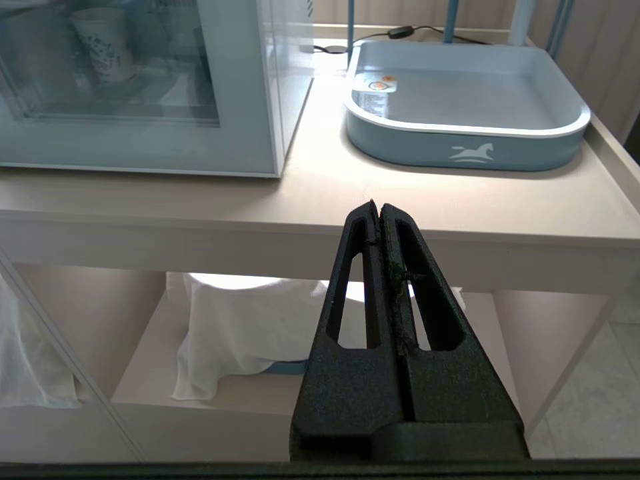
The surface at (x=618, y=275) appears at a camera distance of 507mm.
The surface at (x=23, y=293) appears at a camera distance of 659mm.
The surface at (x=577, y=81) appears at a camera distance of 1004mm.
